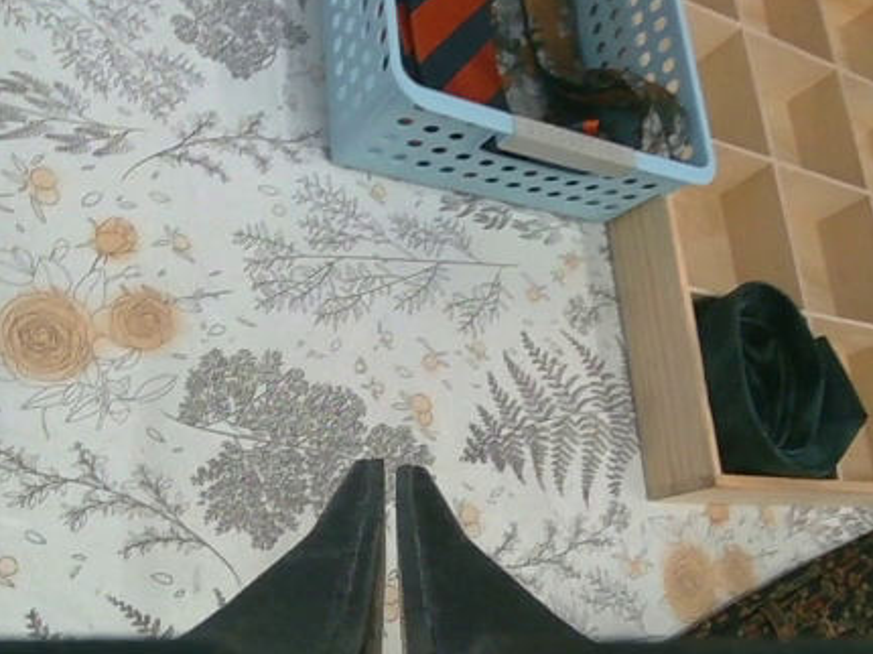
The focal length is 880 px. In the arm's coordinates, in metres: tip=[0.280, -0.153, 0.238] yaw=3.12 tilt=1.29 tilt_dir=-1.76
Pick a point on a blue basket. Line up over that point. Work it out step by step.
Blue basket: at (413, 135)
Spot straight below the gripper: (99, 611)
Error right in the picture ≈ 0.107 m
Error up in the picture ≈ 0.225 m
Picture right, in the arm's axes = (cos(yaw), sin(yaw)) = (cos(3.12), sin(3.12)) = (-1.000, 0.022)
Picture up, in the arm's axes = (-sin(yaw), cos(yaw)) = (-0.022, -1.000)
Move = error right × picture right + error up × picture up = 0.107 × (-1.000, 0.022) + 0.225 × (-0.022, -1.000) = (-0.112, -0.223) m
Goal = tip + move = (0.280, -0.153) + (-0.112, -0.223) = (0.168, -0.376) m
Distance to move = √((-0.112)² + (-0.223)²) = 0.250 m
Lined up before moving (within 0.02 m)? 0.250 ≥ 0.02, so no
